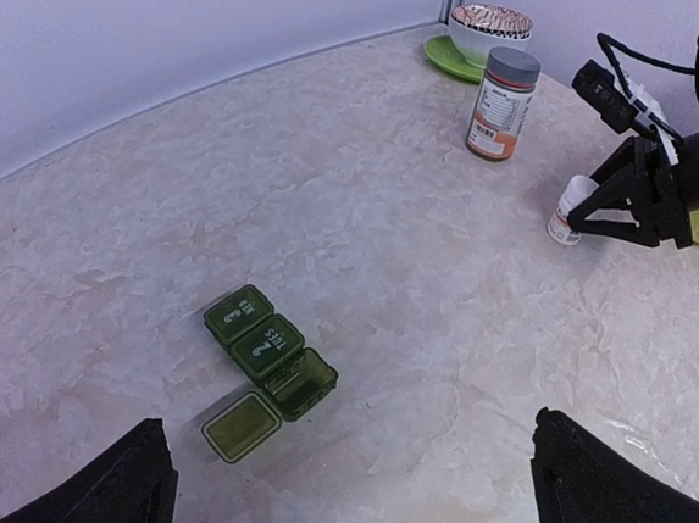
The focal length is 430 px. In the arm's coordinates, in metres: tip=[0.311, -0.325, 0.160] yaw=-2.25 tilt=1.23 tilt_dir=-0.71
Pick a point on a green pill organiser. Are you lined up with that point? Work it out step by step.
Green pill organiser: pixel (292, 376)
Spot straight below the gripper: (330, 514)
Gap right in the image ≈ -0.024 m
Gap up in the image ≈ 0.079 m
Image right, in the arm's axes = (cos(yaw), sin(yaw)) = (cos(-2.25), sin(-2.25)) = (-0.628, -0.778)
Image up, in the arm's axes = (-sin(yaw), cos(yaw)) = (0.778, -0.628)
Move = gap right × image right + gap up × image up = -0.024 × (-0.628, -0.778) + 0.079 × (0.778, -0.628) = (0.077, -0.031) m
New position = tip + move = (0.311, -0.325) + (0.077, -0.031) = (0.388, -0.356) m
Distance to move = √(0.077² + (-0.031)²) = 0.083 m
Lined up (within 0.02 m)? 0.083 ≥ 0.02, so no
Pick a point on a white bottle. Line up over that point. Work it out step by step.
White bottle: pixel (582, 187)
Spot straight below the gripper: (330, 514)
Gap right in the image ≈ 0.208 m
Gap up in the image ≈ 0.223 m
Image right, in the arm's axes = (cos(yaw), sin(yaw)) = (cos(-2.25), sin(-2.25)) = (-0.628, -0.778)
Image up, in the arm's axes = (-sin(yaw), cos(yaw)) = (0.778, -0.628)
Move = gap right × image right + gap up × image up = 0.208 × (-0.628, -0.778) + 0.223 × (0.778, -0.628) = (0.043, -0.302) m
New position = tip + move = (0.311, -0.325) + (0.043, -0.302) = (0.354, -0.627) m
Distance to move = √(0.043² + (-0.302)²) = 0.305 m
Lined up already (within 0.02 m)? 0.305 ≥ 0.02, so no
